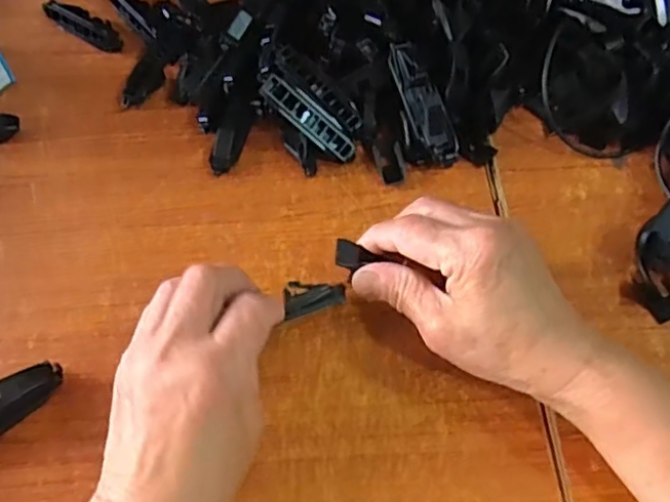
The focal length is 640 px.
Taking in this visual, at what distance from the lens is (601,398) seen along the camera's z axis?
305 mm

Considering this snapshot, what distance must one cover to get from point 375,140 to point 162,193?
0.495 feet

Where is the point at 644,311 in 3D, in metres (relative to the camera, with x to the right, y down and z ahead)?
(0.184, 0.036, 0.387)

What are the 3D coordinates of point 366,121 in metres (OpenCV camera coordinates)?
(0.022, -0.091, 0.452)

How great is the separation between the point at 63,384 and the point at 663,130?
413 mm

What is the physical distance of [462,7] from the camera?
464mm

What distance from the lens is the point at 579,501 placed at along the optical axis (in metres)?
0.328

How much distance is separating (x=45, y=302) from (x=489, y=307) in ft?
0.863

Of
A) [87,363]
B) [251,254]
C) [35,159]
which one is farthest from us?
[35,159]

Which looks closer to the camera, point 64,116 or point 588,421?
point 588,421

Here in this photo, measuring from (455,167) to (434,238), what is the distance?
13.2 cm

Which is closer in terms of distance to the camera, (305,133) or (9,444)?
(9,444)

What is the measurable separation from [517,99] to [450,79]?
5.3 centimetres

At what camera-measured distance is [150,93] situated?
0.476 m

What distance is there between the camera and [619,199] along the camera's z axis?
17.08 inches

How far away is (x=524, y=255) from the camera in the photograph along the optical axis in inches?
12.83

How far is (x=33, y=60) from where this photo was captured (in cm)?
50.3

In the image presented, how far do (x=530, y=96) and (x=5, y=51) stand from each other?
407 mm

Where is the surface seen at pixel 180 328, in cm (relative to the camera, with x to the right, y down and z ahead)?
(-7.2, 3.6, 29.7)

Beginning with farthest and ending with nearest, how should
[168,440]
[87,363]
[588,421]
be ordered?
[87,363] > [588,421] > [168,440]

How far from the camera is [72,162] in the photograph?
449 millimetres

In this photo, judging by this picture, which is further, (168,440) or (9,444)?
(9,444)

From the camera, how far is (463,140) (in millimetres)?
443
